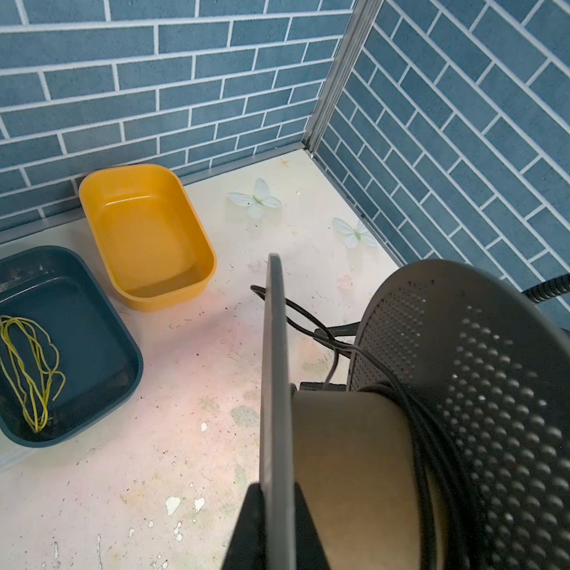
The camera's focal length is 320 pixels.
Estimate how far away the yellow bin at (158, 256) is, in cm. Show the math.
Real size ≈ 17.0 cm
Edge pixels: (100, 252), (195, 214)
Size in the image = √((195 − 100)² + (252 − 214)²) = 102 px
Depth = focal length × real size ÷ size in the image = 320 × 17.0 ÷ 102 = 53.3 cm
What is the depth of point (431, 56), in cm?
57.8
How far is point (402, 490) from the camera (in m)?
0.10
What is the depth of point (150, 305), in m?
0.49
